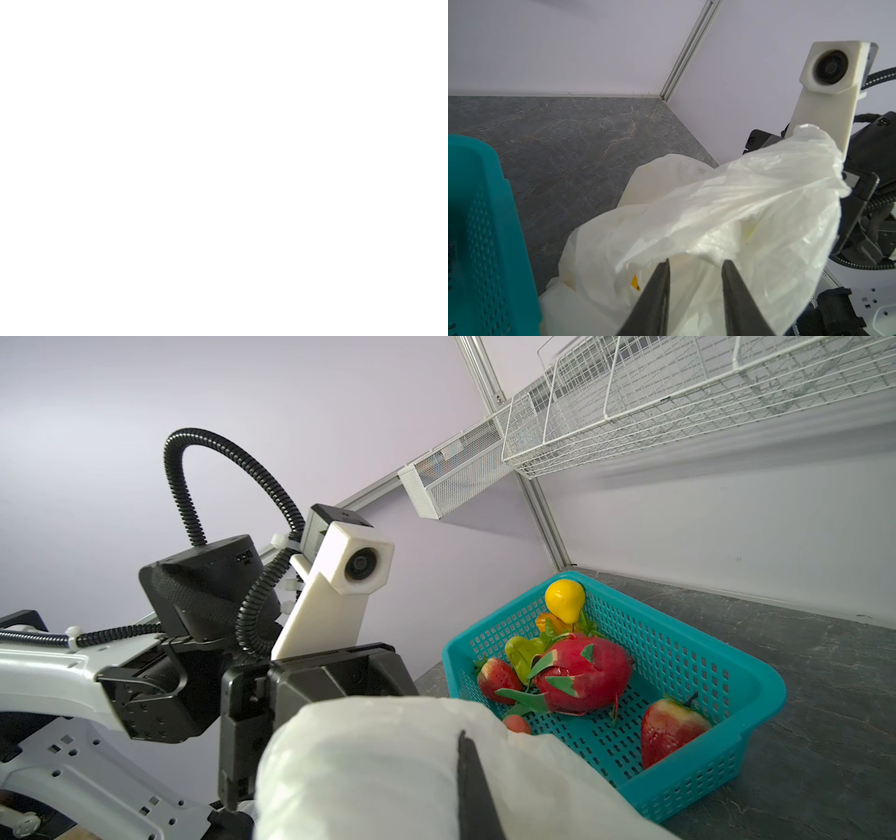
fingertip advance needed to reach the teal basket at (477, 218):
10.1 centimeters
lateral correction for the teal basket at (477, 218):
Left
